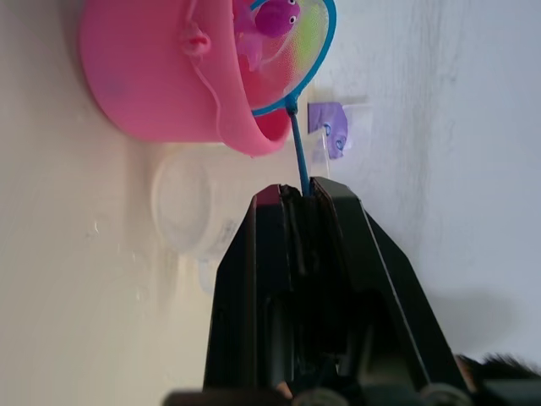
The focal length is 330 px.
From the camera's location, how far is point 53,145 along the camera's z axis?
15.6 cm

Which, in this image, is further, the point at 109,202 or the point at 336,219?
the point at 109,202

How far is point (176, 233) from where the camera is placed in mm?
247

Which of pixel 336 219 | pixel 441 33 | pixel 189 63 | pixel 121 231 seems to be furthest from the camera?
pixel 441 33

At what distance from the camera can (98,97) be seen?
0.572 ft

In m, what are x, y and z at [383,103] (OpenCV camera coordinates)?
(0.267, -0.229, 0.784)

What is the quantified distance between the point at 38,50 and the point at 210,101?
0.265 feet

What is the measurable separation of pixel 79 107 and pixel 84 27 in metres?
0.039

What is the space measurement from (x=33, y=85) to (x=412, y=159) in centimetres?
82.4

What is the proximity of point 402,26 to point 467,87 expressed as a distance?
0.642 ft

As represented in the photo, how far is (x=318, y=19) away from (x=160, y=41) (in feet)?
0.229

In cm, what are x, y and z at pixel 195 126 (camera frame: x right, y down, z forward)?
(-3.8, -3.7, 16.9)

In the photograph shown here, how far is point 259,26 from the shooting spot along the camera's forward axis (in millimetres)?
151

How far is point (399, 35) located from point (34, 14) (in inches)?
29.08

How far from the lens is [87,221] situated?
17.6 centimetres

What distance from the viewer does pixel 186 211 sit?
0.832 ft

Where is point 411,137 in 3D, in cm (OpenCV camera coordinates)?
(34.2, -15.3, 80.4)

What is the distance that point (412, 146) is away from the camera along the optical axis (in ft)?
2.672

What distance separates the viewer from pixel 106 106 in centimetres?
17.7

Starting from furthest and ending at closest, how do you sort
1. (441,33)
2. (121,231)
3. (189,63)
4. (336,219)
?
(441,33) → (121,231) → (189,63) → (336,219)

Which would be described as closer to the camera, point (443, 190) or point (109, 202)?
point (109, 202)

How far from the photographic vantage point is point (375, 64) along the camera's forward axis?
75.1 cm

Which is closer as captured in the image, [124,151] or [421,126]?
[124,151]
